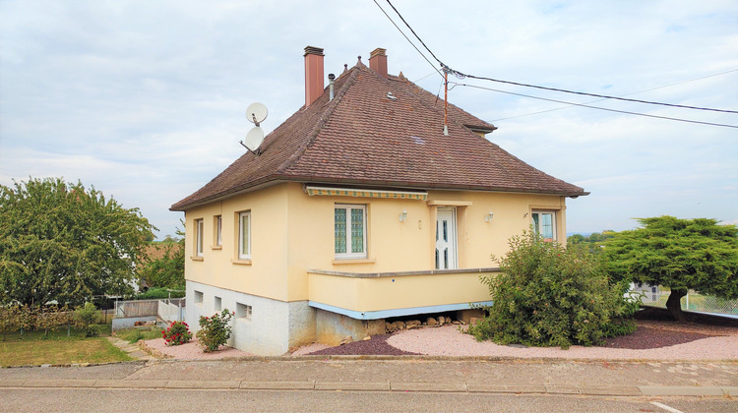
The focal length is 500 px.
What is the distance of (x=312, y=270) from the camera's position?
11.6 meters

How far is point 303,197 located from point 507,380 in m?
6.35

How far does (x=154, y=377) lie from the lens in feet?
27.1

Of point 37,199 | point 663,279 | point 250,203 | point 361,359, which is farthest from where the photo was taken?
point 37,199

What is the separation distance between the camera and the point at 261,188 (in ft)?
42.1

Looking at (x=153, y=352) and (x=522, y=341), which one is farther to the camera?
(x=153, y=352)

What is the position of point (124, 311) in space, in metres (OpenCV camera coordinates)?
(-13.07, 5.60, 26.66)

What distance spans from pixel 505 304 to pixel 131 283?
2583cm

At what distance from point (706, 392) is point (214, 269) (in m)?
13.8

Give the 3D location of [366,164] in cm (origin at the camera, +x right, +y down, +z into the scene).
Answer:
(-6, -104, 1245)

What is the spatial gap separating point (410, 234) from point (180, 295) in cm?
2401

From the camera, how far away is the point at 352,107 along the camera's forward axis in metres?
14.7

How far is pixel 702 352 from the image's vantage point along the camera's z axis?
340 inches

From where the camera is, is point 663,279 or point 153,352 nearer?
point 663,279

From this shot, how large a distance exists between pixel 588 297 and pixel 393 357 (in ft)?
12.5

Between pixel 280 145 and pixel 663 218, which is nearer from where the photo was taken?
pixel 663 218

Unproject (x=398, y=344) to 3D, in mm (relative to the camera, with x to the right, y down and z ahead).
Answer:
(548, 2611, 9422)

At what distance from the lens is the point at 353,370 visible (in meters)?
8.03

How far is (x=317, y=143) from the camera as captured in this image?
12539 mm

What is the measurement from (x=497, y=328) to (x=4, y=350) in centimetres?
1663

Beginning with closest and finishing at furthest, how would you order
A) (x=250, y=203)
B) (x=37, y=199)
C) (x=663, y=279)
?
(x=663, y=279) < (x=250, y=203) < (x=37, y=199)

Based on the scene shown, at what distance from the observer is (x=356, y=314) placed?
10109 mm

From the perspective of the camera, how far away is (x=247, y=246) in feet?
47.2
